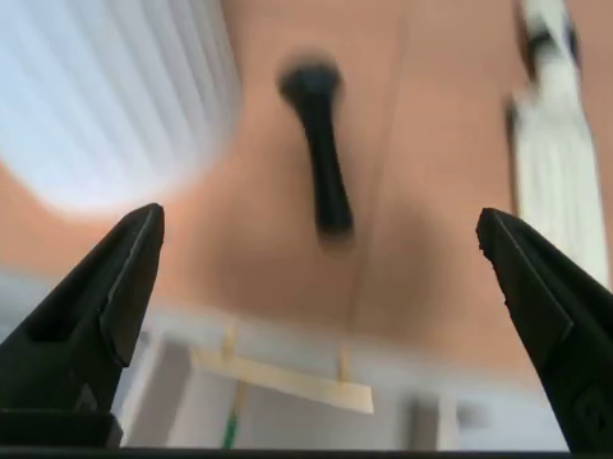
Query: Estimate the distance between the camera and the surface at (187,259).
Result: approx. 22.5 centimetres
Query: What's the z-distance of the surface at (393,302) from the camera?
Result: approx. 20.9 centimetres
Query: Based on this photo, what's the distance between the black handle at (321,152) and the surface at (530,179)?
Result: approx. 11.8 centimetres
